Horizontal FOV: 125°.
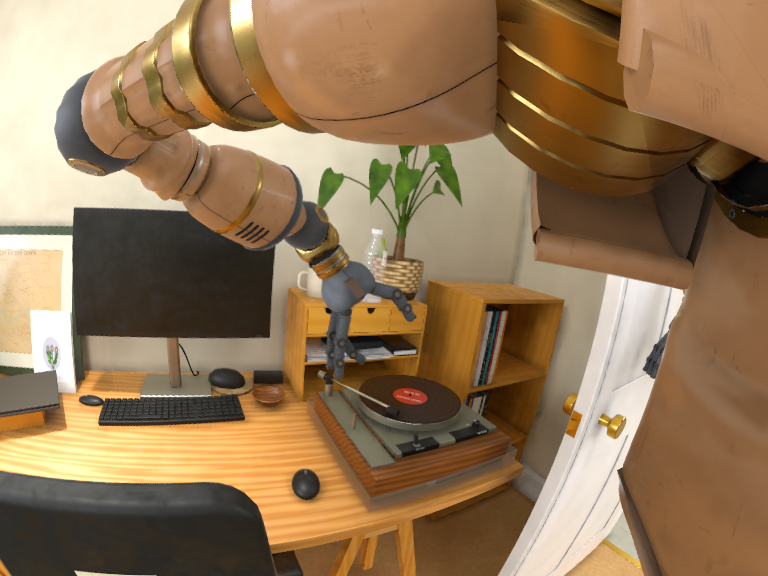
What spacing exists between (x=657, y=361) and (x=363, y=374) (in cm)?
105.1

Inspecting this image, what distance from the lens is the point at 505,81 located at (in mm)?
96

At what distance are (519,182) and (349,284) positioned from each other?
1.569 meters

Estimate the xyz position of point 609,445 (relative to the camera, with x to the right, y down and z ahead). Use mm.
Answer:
(584, 408, 718)

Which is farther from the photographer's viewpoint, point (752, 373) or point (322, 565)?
point (322, 565)

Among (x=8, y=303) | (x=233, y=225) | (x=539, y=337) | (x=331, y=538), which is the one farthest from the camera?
(x=539, y=337)

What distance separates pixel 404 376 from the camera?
1.117 meters

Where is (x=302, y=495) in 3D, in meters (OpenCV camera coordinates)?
(-0.178, 0.453, 0.662)

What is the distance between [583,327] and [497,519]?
1054 mm

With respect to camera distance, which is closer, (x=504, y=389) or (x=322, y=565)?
(x=322, y=565)

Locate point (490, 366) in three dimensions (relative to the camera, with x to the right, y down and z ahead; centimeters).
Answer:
(43.4, 32.0, 136.5)

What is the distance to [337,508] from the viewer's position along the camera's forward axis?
65.6 centimetres

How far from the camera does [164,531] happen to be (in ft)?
0.955

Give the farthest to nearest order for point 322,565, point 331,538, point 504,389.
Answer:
point 504,389
point 322,565
point 331,538

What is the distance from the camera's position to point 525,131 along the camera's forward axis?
111 mm

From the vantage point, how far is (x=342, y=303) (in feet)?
1.772

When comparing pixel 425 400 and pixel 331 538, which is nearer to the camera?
pixel 331 538

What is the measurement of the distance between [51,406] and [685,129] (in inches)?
45.30

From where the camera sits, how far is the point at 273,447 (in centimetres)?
83.7

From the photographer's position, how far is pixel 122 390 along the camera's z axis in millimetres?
906

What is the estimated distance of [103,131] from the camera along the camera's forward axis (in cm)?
17.4

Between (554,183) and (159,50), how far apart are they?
0.220 m
